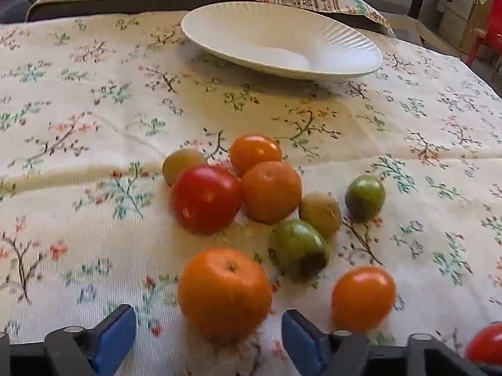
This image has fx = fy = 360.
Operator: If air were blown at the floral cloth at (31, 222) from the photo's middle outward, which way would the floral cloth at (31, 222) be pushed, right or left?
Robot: left
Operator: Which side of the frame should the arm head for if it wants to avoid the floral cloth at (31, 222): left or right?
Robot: right
